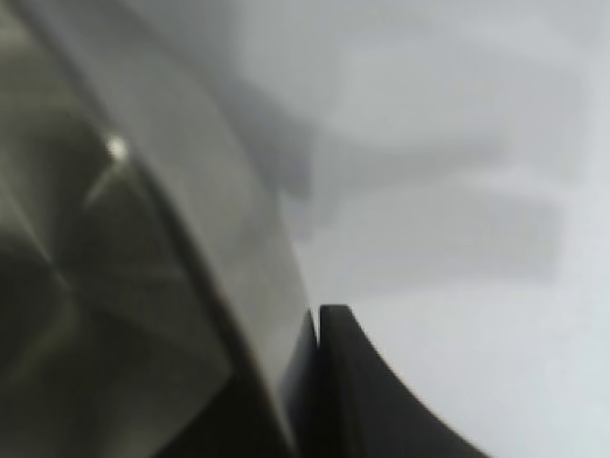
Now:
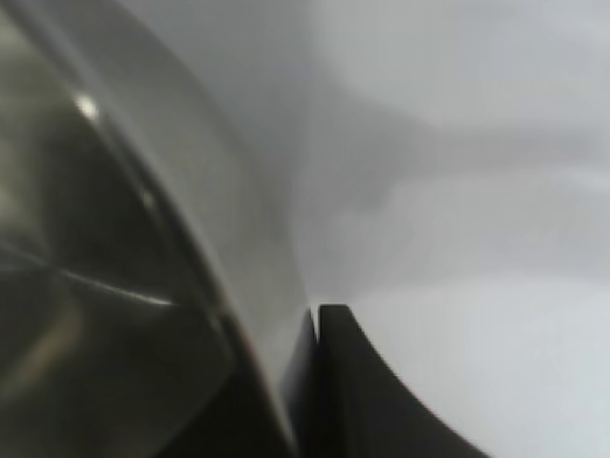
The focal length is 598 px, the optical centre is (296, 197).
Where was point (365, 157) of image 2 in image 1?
[159, 126]
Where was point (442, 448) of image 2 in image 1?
on the gripper
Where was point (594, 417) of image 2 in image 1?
[395, 350]
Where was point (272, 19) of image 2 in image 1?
out of view
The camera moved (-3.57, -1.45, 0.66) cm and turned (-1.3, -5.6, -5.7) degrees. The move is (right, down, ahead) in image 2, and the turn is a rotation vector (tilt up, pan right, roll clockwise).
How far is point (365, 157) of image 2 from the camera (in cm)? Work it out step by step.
In image 1: (159, 126)
Lens distortion: small
Corrected for the turn = (159, 126) rotated by (1.3, 5.6, 5.7) degrees = (227, 103)
Shift in x = 227 − 365 = -138 px
Pixels from centre = 227 − 296 = -69 px
Depth = (focal length × move right − pixels from centre × move ahead) / shift = (598 × (-3.57) − (-69) × 0.66) / (-138) = (-2134.86 − (-45.54)) / (-138) = -2089.32 / (-138) = 15.1 cm
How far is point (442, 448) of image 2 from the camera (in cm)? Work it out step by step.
In image 1: it moves with the camera, so can't triangulate
Depth by eye ≈ 7.1 cm
